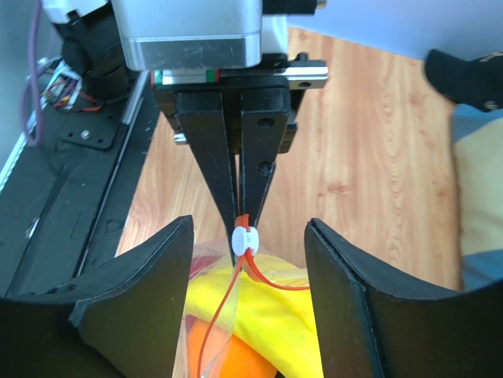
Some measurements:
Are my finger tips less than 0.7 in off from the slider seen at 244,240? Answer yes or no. no
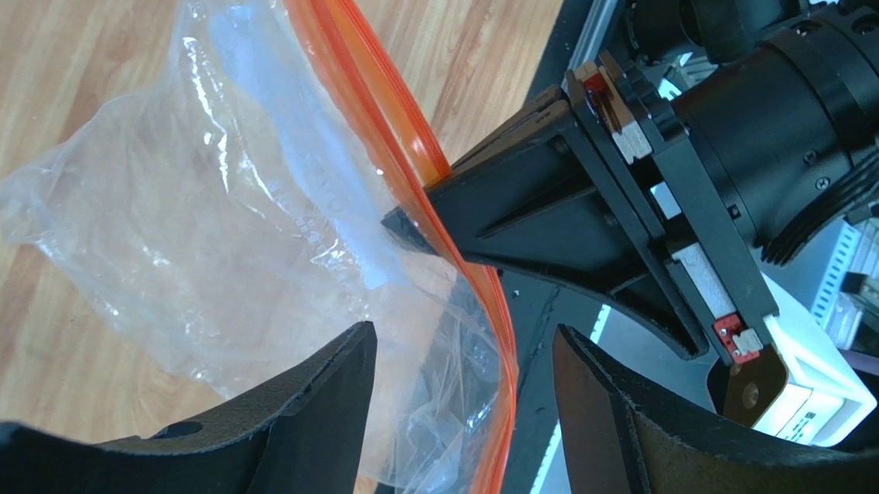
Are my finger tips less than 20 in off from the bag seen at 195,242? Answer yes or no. yes
